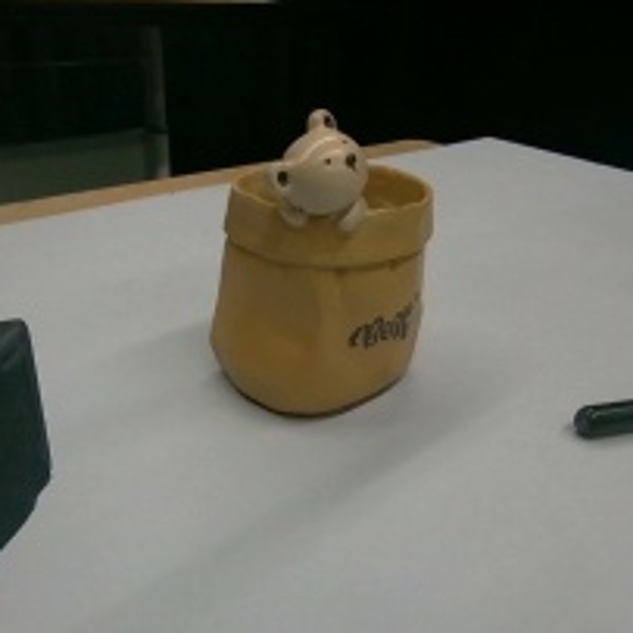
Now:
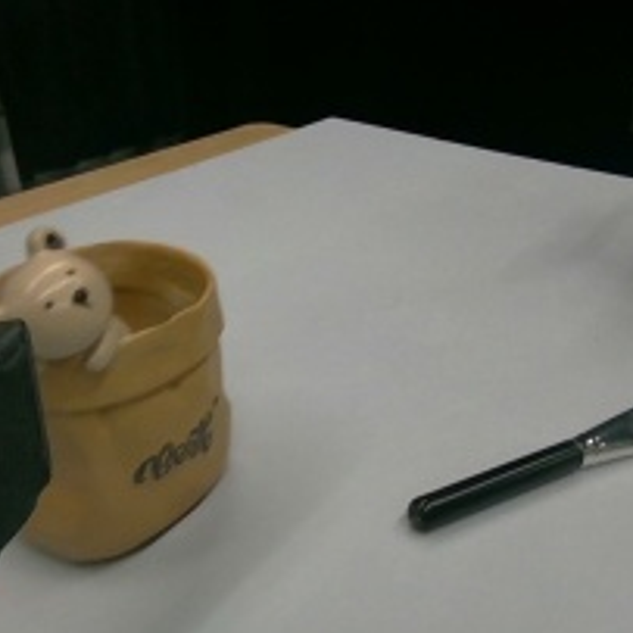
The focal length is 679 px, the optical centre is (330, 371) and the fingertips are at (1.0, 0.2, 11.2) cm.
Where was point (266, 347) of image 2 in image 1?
[437, 295]
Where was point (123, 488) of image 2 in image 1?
[338, 346]
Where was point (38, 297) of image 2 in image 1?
[320, 156]
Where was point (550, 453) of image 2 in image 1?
out of view
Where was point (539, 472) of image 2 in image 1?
out of view
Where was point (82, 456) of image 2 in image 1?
[316, 308]
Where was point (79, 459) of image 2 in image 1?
[312, 311]
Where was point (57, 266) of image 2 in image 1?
[333, 137]
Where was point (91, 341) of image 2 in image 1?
[347, 204]
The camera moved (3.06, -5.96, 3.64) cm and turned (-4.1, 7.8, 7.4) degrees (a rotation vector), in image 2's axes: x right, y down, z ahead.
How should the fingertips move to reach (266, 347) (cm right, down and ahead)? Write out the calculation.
In image 1: (437, 295)
Lens distortion: small
Without the rotation = (437, 295) rotated by (4.1, -7.8, -7.4) degrees = (331, 239)
Disparity in y = 239 − 347 = -108 px
Pixels from centre = 239 − 371 = -132 px
Depth = (focal length × move down − pixels from centre × move ahead) ÷ disparity = (679 × (-5.96) − (-132) × 3.64) ÷ (-108) = (-4046.84 − (-480.48)) ÷ (-108) = -3566.36 ÷ (-108) = 33.0 cm
Right of the camera = (x − centre x) × depth ÷ focal length = (266 − 330) × 33.0 ÷ 679 = -3.1 cm
Down from the camera = (y − centre y) × depth ÷ focal length = (347 − 371) × 33.0 ÷ 679 = -1.2 cm
From the fingertips = (right, down, depth) − fingertips = (-3.1, -1.2, 33.0) − (1.0, 0.2, 11.2) = (-4.1, -1.4, 21.8) cm
Would the fingertips close on that exact spot? no
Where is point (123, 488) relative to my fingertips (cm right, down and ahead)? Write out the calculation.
In image 1: (338, 346)
Lens distortion: small
Without the rotation = (338, 346) rotated by (4.1, -7.8, -7.4) degrees = (239, 302)
Disparity in y = 302 − 488 = -186 px
Pixels from centre = 302 − 371 = -69 px
Depth = (focal length × move down − pixels from centre × move ahead) ÷ disparity = (679 × (-5.96) − (-69) × 3.64) ÷ (-186) = (-4046.84 − (-251.16)) ÷ (-186) = -3795.68 ÷ (-186) = 20.4 cm
Right of the camera = (x − centre x) × depth ÷ focal length = (123 − 330) × 20.4 ÷ 679 = -6.2 cm
Down from the camera = (y − centre y) × depth ÷ focal length = (488 − 371) × 20.4 ÷ 679 = 3.5 cm
From the fingertips = (right, down, depth) − fingertips = (-6.2, 3.5, 20.4) − (1.0, 0.2, 11.2) = (-7.2, 3.3, 9.2) cm
Would the fingertips close on that exact spot? no
